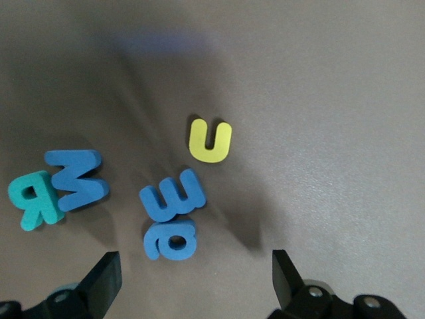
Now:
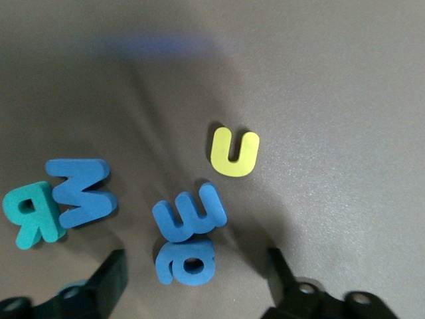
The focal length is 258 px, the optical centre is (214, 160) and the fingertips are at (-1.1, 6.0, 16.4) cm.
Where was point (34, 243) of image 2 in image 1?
[36, 225]
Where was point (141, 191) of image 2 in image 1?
[129, 177]
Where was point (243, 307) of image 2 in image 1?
[223, 280]
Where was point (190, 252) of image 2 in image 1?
[174, 230]
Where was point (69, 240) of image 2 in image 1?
[68, 222]
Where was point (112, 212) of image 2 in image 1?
[105, 197]
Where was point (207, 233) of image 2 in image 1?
[188, 213]
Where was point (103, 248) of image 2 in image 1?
[98, 229]
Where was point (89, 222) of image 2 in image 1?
[84, 206]
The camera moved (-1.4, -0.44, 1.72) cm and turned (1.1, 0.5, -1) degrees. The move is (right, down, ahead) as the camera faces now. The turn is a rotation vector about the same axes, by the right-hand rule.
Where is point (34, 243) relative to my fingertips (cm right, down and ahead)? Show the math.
Match in image 1: (36, 225)
Lens distortion: small
Without the rotation = (36, 225) rotated by (-1.1, -0.5, 1) degrees = (31, 228)
Parallax in y = 228 − 243 = -15 px
Pixels from centre = 228 − 160 = 68 px
Depth = (focal length × move down − pixels from centre × move ahead) ÷ parallax = (258 × (-0.44) − 68 × 1.72) ÷ (-15) = (-113.52 − 116.96) ÷ (-15) = -230.48 ÷ (-15) = 15.4 cm
Right of the camera ≈ -10.9 cm
Down from the camera ≈ 5.0 cm
Offset = (right, down, depth) − fingertips = (-10.9, 5.0, 15.4) − (-1.1, 6.0, 16.4) = (-9.8, -1.0, -1.0) cm
Between the fingers? no
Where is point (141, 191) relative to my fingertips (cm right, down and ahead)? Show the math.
Match in image 1: (129, 177)
Lens distortion: small
Without the rotation = (129, 177) rotated by (-1.1, -0.5, 1) degrees = (126, 181)
Parallax in x = 126 − 141 = -15 px
Pixels from centre = 126 − 214 = -88 px
Depth = (focal length × move right − pixels from centre × move ahead) ÷ parallax = (258 × (-1.4) − (-88) × 1.72) ÷ (-15) = (-361.2 − (-151.36)) ÷ (-15) = -209.84 ÷ (-15) = 14.0 cm
Right of the camera = (x − centre x) × depth ÷ focal length = (141 − 214) × 14.0 ÷ 258 = -4.0 cm
Down from the camera = (y − centre y) × depth ÷ focal length = (191 − 160) × 14.0 ÷ 258 = 1.7 cm
Offset = (right, down, depth) − fingertips = (-4.0, 1.7, 14.0) − (-1.1, 6.0, 16.4) = (-2.9, -4.3, -2.4) cm
Between the fingers? no
